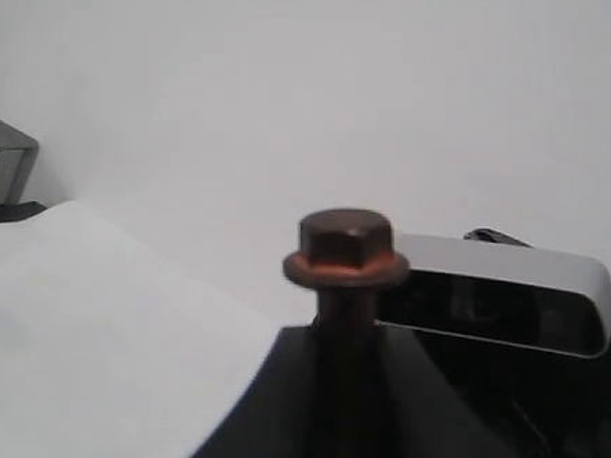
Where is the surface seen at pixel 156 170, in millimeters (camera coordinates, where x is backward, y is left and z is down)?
(-807, 175, -69)

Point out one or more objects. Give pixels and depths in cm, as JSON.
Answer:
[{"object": "bolt", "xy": [345, 255], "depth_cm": 9.7}]

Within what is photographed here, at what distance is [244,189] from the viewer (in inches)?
30.67

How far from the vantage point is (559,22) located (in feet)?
2.146

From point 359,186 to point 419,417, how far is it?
659mm

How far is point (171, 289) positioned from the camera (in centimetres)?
76.5

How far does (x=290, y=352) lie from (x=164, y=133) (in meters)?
0.721

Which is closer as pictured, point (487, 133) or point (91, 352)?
point (91, 352)

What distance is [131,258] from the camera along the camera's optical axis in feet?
2.600

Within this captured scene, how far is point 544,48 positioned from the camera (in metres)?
0.662

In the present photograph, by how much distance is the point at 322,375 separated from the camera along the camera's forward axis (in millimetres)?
104

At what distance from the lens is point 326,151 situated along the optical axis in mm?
743

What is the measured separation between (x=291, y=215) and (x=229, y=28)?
219 millimetres

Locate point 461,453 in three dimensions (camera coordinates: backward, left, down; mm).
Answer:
(-78, -18, 25)

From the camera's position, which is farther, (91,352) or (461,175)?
(461,175)

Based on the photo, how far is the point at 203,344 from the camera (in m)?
0.690

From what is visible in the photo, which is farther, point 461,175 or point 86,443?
point 461,175

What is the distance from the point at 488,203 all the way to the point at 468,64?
5.76 inches
